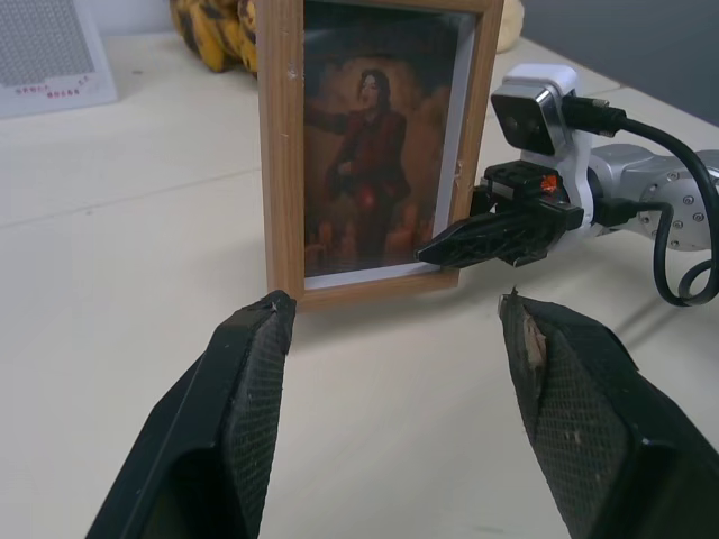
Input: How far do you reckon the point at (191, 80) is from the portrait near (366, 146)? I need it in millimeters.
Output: Approx. 392 mm.
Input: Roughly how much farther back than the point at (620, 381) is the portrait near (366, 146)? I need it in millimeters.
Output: Approx. 158 mm.
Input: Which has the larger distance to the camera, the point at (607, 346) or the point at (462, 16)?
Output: The point at (462, 16).
